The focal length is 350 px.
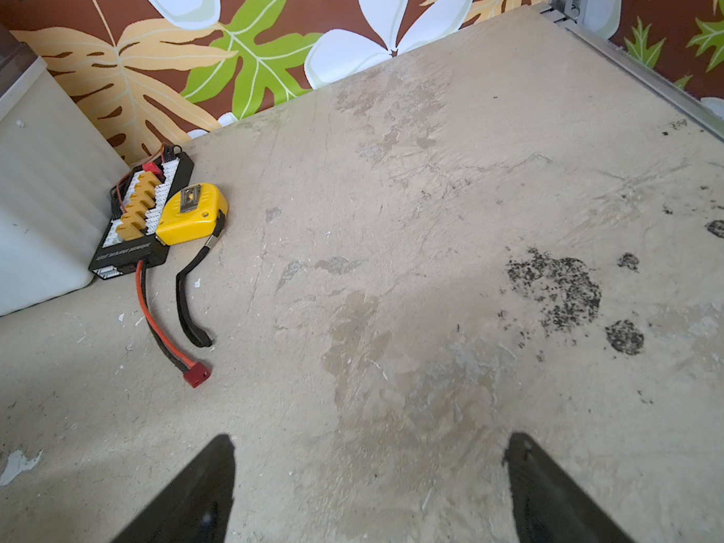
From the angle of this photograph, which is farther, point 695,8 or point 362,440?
point 695,8

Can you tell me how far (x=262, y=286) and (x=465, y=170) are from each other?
0.19m

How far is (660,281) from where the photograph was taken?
0.673ft

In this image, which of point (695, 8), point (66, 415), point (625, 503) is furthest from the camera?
point (695, 8)

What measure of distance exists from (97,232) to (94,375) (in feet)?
0.45

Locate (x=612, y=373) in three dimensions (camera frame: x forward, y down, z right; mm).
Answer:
(189, 51, 134)

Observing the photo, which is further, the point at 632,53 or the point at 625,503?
the point at 632,53

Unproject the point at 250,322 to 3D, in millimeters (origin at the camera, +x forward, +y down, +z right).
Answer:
(269, 36, -84)

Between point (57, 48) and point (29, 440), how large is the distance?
14.57 inches

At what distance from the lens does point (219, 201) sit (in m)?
0.33

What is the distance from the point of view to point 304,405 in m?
0.23

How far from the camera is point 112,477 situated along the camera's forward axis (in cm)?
23.6

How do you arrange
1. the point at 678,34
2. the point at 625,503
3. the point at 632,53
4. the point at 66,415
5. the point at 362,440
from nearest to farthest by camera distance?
1. the point at 625,503
2. the point at 362,440
3. the point at 66,415
4. the point at 678,34
5. the point at 632,53

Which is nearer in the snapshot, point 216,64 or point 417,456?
point 417,456

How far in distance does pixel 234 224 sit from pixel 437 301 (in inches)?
8.06

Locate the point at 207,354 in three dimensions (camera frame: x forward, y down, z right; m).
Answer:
(0.265, 0.057, -0.114)

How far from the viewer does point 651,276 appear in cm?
20.8

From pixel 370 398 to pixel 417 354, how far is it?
0.04 m

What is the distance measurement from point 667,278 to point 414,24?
38.8 centimetres

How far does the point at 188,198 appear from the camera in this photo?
335 millimetres

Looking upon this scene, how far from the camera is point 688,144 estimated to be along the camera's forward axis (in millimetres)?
247

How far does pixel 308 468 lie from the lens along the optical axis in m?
0.21

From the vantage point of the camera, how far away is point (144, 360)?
0.911 feet
